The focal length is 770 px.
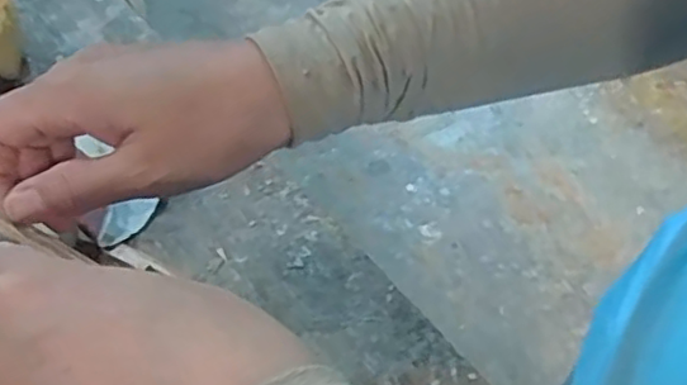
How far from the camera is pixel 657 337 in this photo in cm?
29.8

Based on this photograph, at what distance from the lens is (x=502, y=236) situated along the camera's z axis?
156.7 centimetres

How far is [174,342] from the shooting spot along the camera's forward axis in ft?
0.516

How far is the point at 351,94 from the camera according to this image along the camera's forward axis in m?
0.278

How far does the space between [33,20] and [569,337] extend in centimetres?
111.2

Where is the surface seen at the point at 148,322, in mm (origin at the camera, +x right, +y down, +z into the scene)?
(-42, 28, 162)

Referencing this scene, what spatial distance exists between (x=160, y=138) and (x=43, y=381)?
12.0 centimetres

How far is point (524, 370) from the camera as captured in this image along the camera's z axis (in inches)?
53.15

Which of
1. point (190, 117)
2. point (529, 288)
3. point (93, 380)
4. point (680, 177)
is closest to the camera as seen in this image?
point (93, 380)

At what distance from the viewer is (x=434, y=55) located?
288 mm

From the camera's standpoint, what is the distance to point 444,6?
29.0cm

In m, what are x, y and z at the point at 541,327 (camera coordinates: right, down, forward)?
(0.355, 0.243, 1.403)

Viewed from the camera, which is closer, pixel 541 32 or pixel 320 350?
pixel 541 32

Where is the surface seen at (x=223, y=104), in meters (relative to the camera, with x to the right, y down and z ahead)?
(-0.042, -0.030, 0.266)

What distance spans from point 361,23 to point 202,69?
2.36 inches

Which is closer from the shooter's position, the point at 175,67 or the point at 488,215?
the point at 175,67

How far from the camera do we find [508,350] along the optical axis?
1.370m

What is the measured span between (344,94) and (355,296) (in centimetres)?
17.7

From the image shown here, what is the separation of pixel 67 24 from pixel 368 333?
0.345 metres

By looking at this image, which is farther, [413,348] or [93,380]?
[413,348]

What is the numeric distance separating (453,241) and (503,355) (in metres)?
0.258

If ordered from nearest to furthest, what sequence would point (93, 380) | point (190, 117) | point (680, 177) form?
point (93, 380)
point (190, 117)
point (680, 177)

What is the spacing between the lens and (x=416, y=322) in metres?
0.418
